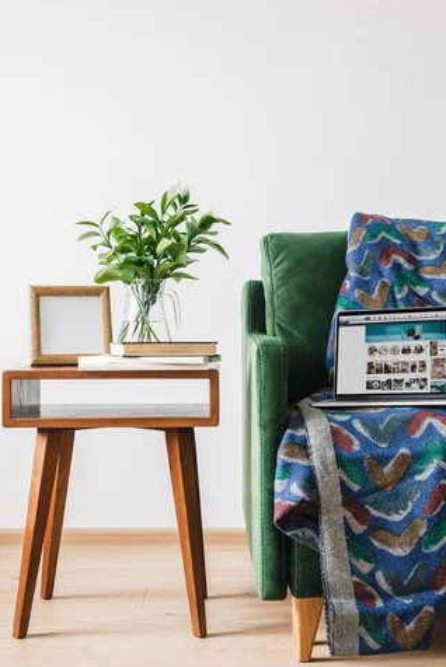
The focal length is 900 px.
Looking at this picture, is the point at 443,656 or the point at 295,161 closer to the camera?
the point at 443,656

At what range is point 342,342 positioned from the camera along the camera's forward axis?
1.74 meters

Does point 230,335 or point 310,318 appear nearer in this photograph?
point 310,318

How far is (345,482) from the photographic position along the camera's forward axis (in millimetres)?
1523

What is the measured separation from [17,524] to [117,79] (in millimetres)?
1248

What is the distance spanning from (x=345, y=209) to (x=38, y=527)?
4.06ft

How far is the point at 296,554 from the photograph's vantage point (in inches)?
61.4

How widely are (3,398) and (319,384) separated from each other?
704 mm

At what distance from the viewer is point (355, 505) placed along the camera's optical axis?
1525 mm

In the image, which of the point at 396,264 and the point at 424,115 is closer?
the point at 396,264

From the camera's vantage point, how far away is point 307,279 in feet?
6.77

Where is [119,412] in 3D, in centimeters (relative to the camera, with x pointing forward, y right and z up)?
(175, -20, -15)

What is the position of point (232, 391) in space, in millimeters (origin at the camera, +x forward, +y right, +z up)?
(2467, 25, -159)

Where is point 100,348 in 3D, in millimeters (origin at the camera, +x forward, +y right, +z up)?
(1871, -255, -30)

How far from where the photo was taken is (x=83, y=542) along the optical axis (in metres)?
2.46

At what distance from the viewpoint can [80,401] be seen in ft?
8.20

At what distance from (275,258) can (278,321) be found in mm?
158

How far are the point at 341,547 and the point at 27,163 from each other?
146 cm

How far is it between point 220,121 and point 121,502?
3.55ft

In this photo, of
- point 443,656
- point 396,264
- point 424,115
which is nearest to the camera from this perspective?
point 443,656

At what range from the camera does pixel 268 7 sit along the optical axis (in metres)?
2.45

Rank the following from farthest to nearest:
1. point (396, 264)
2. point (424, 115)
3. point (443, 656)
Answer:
point (424, 115) → point (396, 264) → point (443, 656)

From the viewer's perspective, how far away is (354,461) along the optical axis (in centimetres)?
153
